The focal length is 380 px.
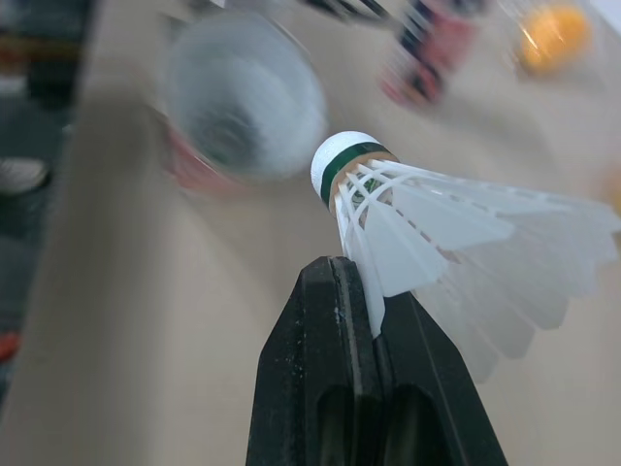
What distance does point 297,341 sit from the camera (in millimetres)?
64

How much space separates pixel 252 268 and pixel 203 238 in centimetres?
3.9

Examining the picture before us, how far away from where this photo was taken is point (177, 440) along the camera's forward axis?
0.605 ft

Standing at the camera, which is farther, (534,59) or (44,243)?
(534,59)

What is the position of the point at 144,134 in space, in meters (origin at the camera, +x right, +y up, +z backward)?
(-0.127, 0.077, -0.287)

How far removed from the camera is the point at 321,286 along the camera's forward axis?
0.232 feet

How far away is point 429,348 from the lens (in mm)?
62

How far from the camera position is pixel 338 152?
0.368 ft

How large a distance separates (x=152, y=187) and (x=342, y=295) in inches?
9.01

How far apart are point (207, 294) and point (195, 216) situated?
0.059 m

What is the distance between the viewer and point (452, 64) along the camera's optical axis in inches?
13.77

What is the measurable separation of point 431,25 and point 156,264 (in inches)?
11.67

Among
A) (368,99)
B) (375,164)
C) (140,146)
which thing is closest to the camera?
(375,164)

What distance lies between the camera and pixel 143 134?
0.941 feet

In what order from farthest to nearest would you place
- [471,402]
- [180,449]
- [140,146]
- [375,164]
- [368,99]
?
[368,99]
[140,146]
[180,449]
[375,164]
[471,402]

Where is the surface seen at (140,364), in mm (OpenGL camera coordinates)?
(-90, -68, -200)

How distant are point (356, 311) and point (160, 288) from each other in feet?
0.612

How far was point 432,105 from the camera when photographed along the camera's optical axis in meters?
0.386

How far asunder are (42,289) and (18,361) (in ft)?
0.129

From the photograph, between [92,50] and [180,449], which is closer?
[180,449]

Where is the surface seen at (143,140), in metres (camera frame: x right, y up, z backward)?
(-0.126, 0.072, -0.284)

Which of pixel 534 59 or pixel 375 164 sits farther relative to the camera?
pixel 534 59

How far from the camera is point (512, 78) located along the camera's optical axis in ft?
1.481
